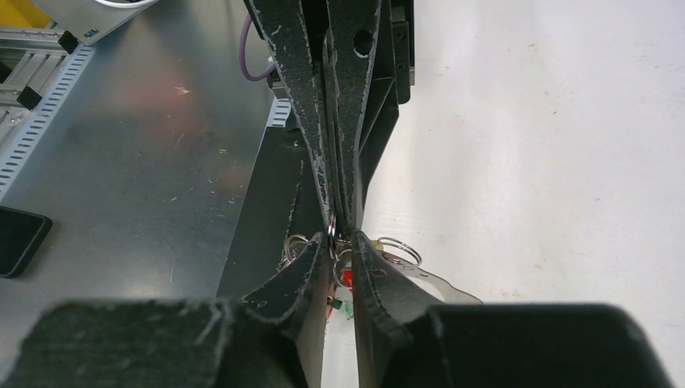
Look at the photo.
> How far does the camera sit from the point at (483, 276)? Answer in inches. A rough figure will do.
Around 15 in.
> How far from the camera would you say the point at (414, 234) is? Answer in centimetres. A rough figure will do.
Its depth is about 42 cm.
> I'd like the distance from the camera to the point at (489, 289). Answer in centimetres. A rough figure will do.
It's 38 cm away.
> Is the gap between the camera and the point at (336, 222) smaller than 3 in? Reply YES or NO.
NO.
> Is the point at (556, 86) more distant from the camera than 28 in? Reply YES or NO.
NO.
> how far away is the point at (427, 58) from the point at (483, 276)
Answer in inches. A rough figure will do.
Roughly 14 in in a straight line.
